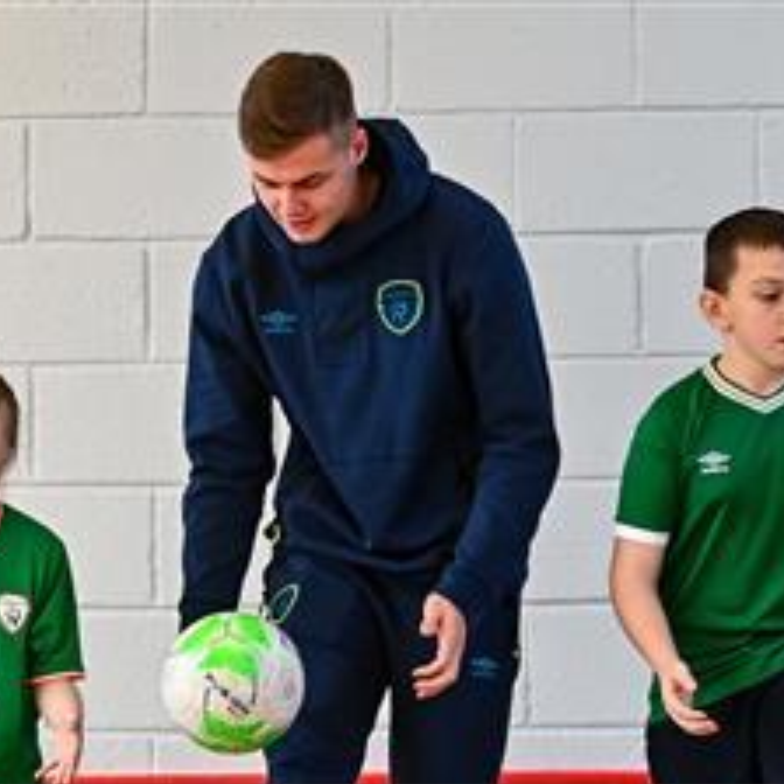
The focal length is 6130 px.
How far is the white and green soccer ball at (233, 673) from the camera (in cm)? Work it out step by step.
Endpoints: (232, 610), (232, 755)
Physical size ≈ 19.3 cm
Apparent size = 755 - 610 = 145 px
Depth = focal length · physical size / apparent size = 6130 · 19.3 / 145 = 815.9 cm
